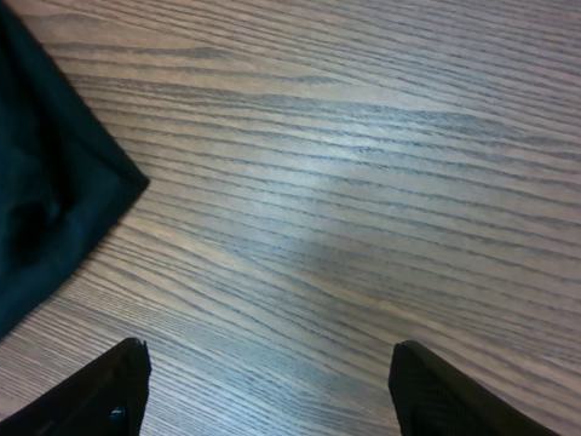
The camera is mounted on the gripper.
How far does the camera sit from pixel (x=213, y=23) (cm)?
24.5
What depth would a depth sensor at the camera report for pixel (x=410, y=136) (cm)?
23.4
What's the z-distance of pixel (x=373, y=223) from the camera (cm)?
24.1
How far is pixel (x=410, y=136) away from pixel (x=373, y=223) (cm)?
5.6
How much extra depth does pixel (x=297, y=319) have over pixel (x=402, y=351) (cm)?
16.0
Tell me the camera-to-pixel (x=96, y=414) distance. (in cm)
6.7
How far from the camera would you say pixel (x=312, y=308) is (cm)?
24.9
